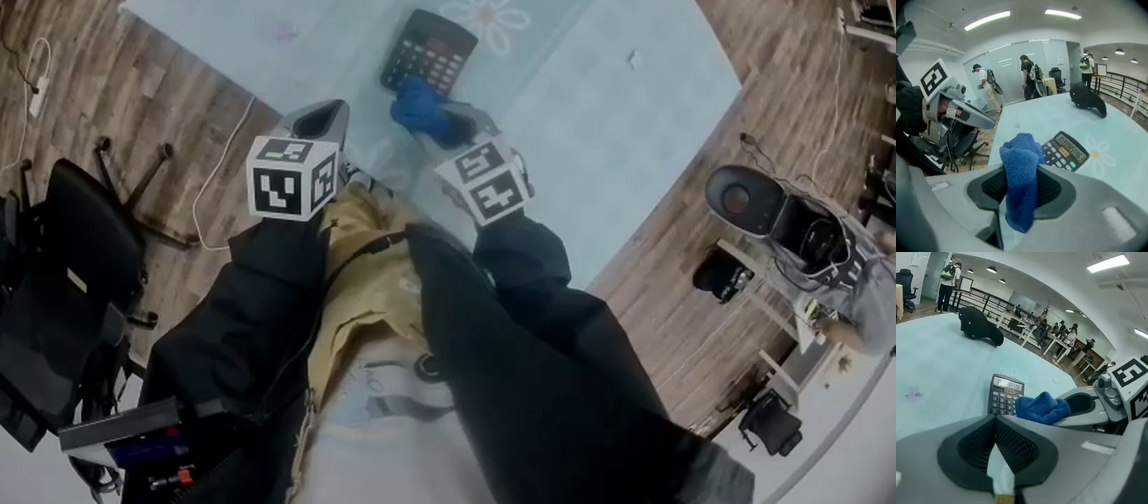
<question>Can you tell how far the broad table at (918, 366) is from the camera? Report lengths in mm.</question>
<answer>~173 mm</answer>
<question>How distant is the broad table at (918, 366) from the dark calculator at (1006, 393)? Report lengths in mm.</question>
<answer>~267 mm</answer>
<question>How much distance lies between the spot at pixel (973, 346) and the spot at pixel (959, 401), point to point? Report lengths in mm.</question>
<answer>~281 mm</answer>
